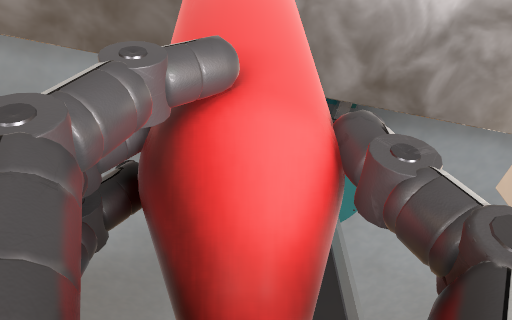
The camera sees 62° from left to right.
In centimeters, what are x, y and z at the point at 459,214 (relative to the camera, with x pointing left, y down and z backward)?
(-4.6, 1.2, -9.6)

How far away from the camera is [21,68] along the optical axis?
1.385 m

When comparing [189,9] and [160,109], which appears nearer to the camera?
[160,109]

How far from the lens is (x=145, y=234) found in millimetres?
1849

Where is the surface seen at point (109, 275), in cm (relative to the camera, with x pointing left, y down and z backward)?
(69.4, 54.7, -200.7)

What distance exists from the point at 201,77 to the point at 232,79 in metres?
0.010

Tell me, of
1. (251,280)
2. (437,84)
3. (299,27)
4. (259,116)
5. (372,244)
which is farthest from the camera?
(372,244)

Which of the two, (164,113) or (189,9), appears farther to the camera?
(189,9)

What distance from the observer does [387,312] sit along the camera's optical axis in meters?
2.227

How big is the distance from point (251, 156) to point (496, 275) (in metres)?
0.057

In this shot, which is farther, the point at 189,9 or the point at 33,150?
the point at 189,9

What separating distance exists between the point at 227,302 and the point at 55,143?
46 mm

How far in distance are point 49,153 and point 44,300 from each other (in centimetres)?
2.8

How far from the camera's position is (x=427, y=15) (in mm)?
409

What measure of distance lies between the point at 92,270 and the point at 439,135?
1623 mm

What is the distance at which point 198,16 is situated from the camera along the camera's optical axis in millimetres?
169

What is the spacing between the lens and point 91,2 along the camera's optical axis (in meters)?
0.395

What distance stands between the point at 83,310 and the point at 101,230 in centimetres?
232.5

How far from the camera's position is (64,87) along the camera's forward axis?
0.084m

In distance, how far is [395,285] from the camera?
2094mm

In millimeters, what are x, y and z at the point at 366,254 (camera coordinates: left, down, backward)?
(-510, 436, -1955)

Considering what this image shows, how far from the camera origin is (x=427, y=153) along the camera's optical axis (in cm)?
11.3

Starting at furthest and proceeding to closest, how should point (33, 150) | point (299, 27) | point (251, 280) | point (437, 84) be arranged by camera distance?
point (437, 84)
point (299, 27)
point (251, 280)
point (33, 150)
